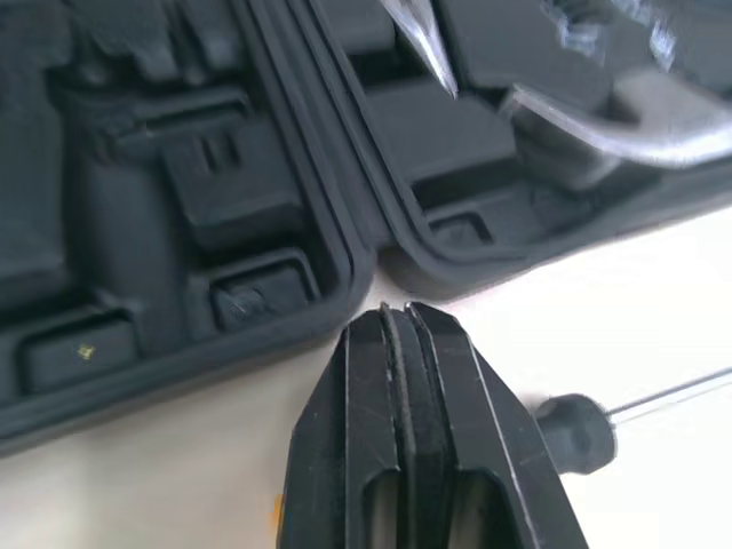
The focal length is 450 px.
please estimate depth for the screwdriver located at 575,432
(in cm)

11.4 centimeters

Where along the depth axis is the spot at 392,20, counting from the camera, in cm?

15.1 centimeters

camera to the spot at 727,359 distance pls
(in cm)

14.5 centimeters

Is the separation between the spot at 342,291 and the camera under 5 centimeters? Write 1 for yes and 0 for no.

0

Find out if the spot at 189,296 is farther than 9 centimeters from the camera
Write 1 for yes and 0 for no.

1

